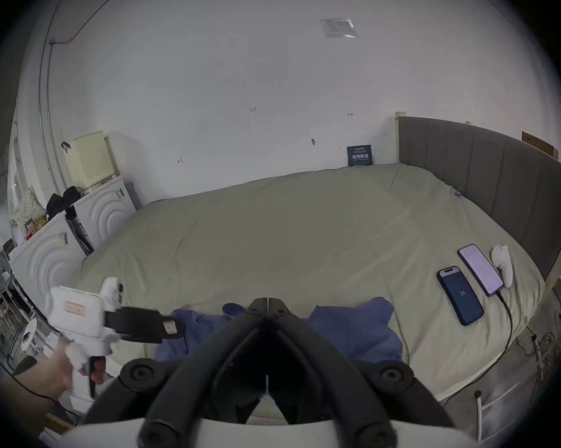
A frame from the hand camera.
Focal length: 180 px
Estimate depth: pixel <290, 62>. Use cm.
Approx. 82.0 cm.
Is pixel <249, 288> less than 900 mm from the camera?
Yes.
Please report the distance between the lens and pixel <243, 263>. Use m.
Approx. 0.475 m.
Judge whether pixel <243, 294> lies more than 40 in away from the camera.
No.
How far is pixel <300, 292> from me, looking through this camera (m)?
Approx. 0.368 m.
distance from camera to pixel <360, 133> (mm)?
Approx. 1031 mm.
